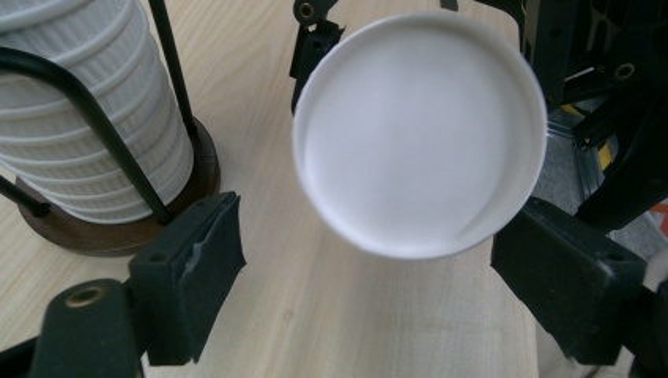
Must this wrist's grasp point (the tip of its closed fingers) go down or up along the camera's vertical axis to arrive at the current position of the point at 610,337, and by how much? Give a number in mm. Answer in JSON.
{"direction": "down", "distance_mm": 19}

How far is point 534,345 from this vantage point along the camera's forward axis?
0.669 feet

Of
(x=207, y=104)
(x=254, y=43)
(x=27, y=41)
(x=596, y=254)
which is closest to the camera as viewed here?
(x=596, y=254)

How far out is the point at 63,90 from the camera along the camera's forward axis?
100 mm

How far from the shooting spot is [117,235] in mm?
184

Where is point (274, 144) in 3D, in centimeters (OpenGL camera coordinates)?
(-4.3, 3.2, -24.5)

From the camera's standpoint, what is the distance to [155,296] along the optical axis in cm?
6.7

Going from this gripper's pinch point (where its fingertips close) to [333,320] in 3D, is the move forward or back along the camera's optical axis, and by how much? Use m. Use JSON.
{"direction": "forward", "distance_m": 0.078}

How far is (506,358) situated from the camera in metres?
0.197

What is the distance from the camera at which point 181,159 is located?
0.191 m

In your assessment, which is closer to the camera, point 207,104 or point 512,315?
point 512,315

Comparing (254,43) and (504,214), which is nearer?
(504,214)

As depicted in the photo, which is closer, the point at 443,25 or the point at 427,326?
the point at 443,25

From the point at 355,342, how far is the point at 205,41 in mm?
258

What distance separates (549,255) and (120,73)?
0.467ft

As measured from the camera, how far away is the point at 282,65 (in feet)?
0.938

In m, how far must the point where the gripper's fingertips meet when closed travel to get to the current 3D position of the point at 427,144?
0.037

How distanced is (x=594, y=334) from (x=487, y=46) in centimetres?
6.1

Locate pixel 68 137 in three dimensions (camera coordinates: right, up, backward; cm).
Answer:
(-9.6, 1.9, -12.3)

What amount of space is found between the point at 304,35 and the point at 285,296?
0.138 metres

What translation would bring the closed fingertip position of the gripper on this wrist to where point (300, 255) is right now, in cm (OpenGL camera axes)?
(-3.0, -3.3, -9.4)

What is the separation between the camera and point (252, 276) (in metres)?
0.196

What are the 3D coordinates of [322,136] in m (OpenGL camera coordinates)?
(-0.003, 0.013, -0.087)

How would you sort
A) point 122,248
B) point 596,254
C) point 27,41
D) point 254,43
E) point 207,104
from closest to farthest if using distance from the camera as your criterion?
point 596,254, point 27,41, point 122,248, point 207,104, point 254,43

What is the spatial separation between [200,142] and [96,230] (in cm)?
7.7

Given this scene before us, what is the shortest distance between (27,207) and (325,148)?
0.588 feet

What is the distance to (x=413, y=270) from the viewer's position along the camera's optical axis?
0.705 ft
